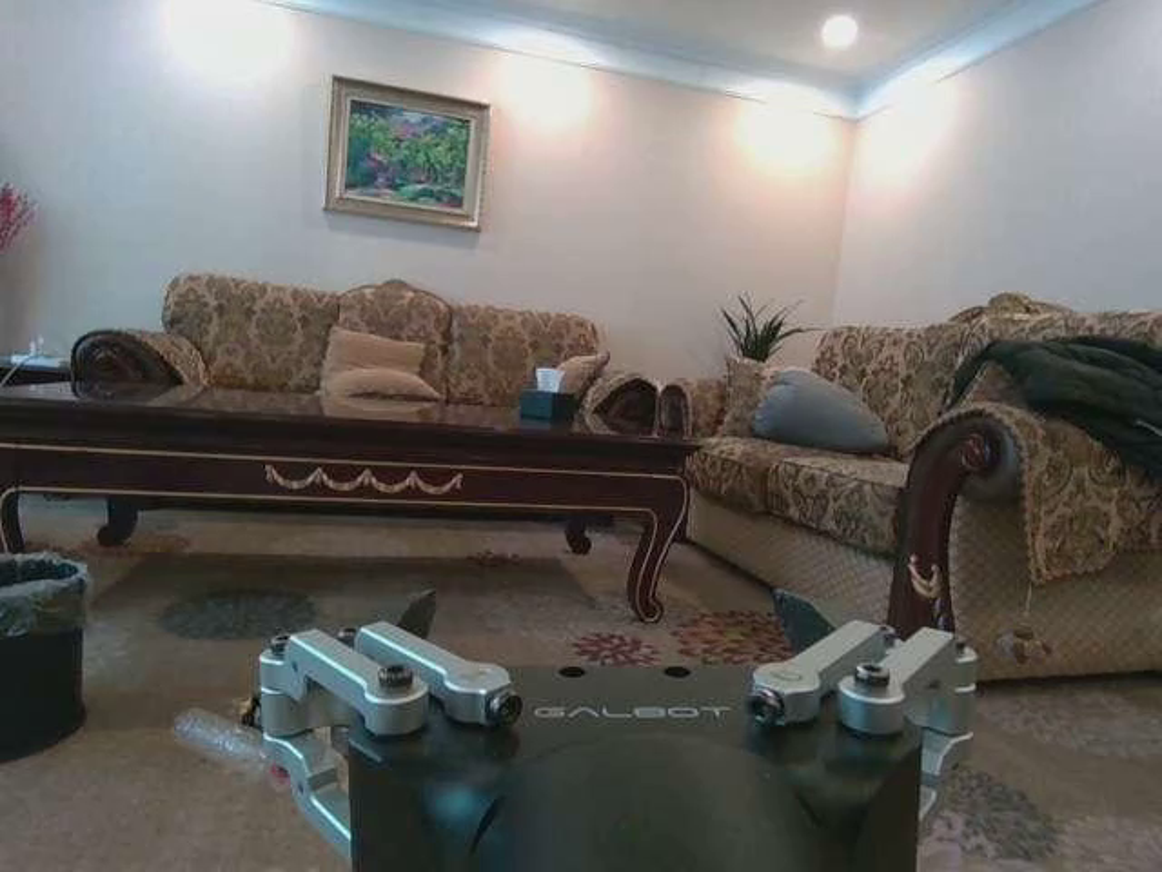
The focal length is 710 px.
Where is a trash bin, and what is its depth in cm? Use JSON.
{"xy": [42, 585], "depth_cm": 109.9}
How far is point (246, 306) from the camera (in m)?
3.288
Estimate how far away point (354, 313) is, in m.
3.442
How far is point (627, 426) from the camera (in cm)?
231.1
